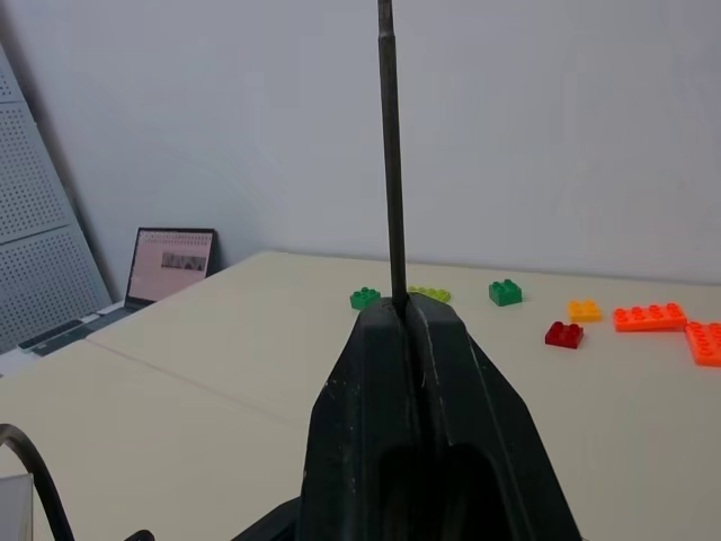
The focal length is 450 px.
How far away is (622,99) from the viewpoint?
19.68 inches

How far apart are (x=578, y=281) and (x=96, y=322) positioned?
109.8 centimetres

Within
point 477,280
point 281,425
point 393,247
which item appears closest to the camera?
point 393,247

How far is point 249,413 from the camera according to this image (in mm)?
447

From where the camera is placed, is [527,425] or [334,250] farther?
[334,250]

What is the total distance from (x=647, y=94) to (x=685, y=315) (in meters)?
0.245

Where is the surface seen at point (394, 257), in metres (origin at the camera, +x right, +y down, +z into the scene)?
(0.009, -0.003, 0.097)

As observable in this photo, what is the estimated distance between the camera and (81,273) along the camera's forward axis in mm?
1370

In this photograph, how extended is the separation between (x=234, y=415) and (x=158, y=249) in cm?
78.1

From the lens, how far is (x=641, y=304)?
507 mm

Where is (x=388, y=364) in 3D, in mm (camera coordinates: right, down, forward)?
(5, 14, 69)

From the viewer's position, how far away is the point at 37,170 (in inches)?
49.58

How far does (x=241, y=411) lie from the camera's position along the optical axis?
45.2 cm

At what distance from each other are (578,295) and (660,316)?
4.22 inches

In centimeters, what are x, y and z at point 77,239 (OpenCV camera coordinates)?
(-85.3, -9.7, 134.9)

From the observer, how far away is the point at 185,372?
0.546m

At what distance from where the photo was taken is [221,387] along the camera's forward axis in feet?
1.644

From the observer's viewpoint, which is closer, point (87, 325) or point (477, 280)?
point (477, 280)

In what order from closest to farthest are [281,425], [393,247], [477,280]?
[393,247] < [281,425] < [477,280]

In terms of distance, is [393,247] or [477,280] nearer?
[393,247]

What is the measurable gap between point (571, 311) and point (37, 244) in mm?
1410

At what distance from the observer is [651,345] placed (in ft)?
1.425

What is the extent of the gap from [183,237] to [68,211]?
0.536 m
